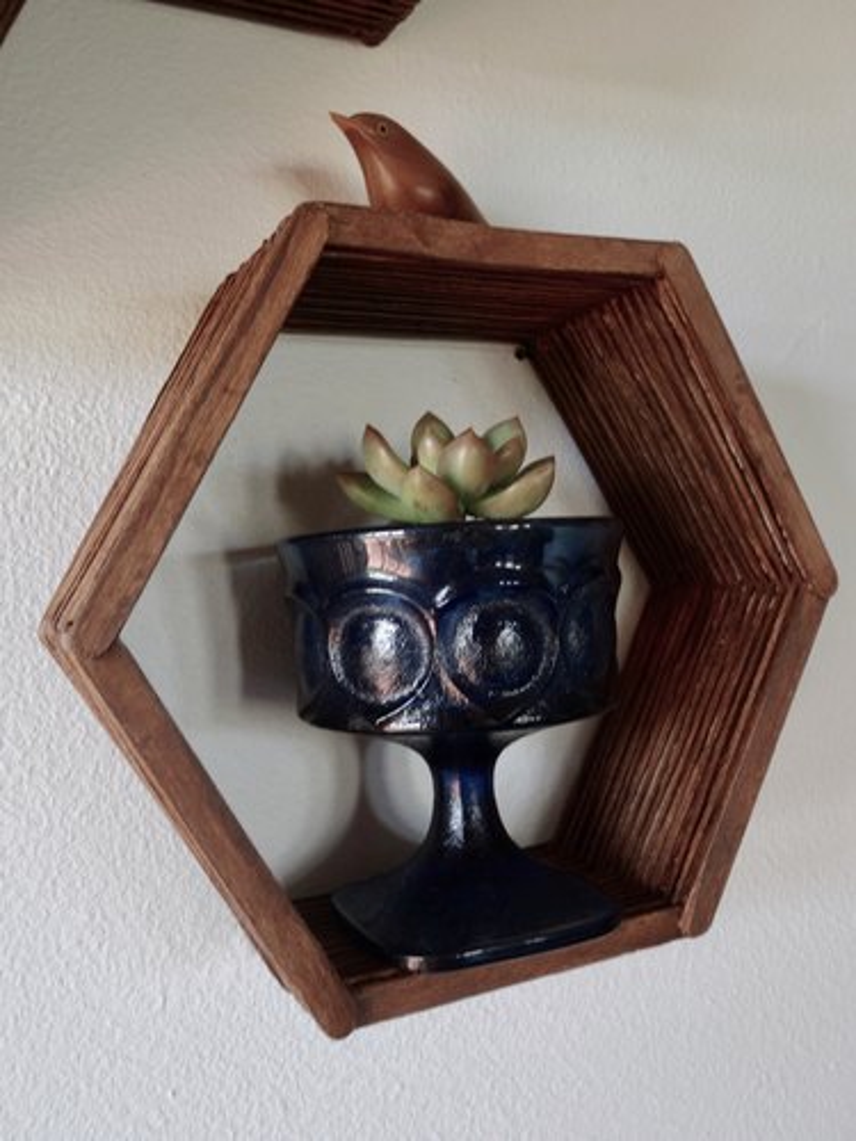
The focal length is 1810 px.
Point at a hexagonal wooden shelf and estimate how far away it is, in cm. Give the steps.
Position in the image: (651, 478)
Edges: (425, 217), (596, 957)
Apparent size = √((596 − 425)² + (957 − 217)²) = 760 px
Physical size ≈ 20.9 cm
Distance from the camera = focal length × physical size / apparent size = 1810 × 20.9 / 760 = 49.8 cm
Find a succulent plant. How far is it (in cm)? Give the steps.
Position in the image: (450, 475)
Edges: (338, 478), (553, 471)
Apparent size = √((553 − 338)² + (478 − 471)²) = 215 px
Physical size ≈ 5.5 cm
Distance from the camera = focal length × physical size / apparent size = 1810 × 5.5 / 215 = 46.3 cm
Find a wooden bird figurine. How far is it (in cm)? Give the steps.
Position in the image: (402, 170)
Edges: (332, 112), (482, 220)
Apparent size = √((482 − 332)² + (220 − 112)²) = 185 px
Physical size ≈ 4.7 cm
Distance from the camera = focal length × physical size / apparent size = 1810 × 4.7 / 185 = 46.0 cm
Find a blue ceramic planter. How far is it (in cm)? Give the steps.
Position in the image: (462, 706)
Edges: (448, 523), (475, 961)
Apparent size = √((475 − 448)² + (961 − 523)²) = 439 px
Physical size ≈ 11.1 cm
Distance from the camera = focal length × physical size / apparent size = 1810 × 11.1 / 439 = 45.8 cm
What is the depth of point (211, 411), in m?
0.424
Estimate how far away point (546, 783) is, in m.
0.550
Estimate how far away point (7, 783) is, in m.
0.470
